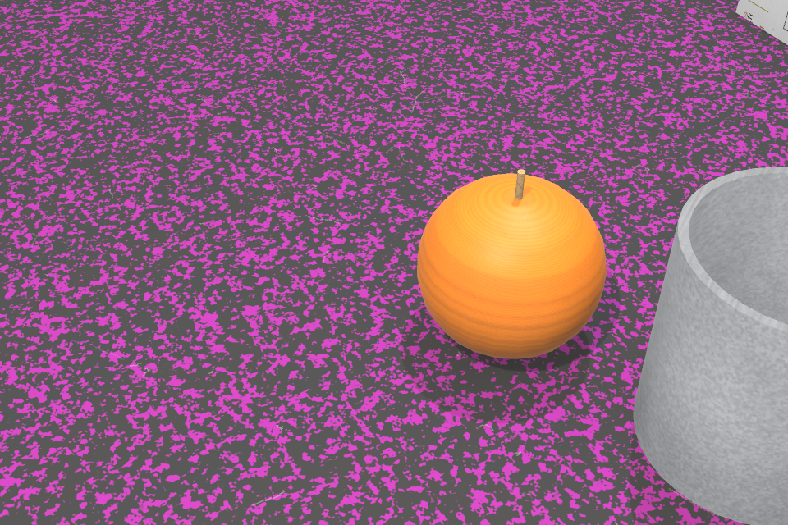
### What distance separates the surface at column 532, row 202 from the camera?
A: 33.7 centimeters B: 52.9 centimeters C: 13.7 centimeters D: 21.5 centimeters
A

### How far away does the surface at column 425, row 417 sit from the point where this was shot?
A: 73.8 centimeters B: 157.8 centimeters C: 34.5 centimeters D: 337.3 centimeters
C

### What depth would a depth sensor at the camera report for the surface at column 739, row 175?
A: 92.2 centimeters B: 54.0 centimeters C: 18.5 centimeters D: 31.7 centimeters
D

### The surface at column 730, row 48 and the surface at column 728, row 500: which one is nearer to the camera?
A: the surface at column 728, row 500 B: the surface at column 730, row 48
A

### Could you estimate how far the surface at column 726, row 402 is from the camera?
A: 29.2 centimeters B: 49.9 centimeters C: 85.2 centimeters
A

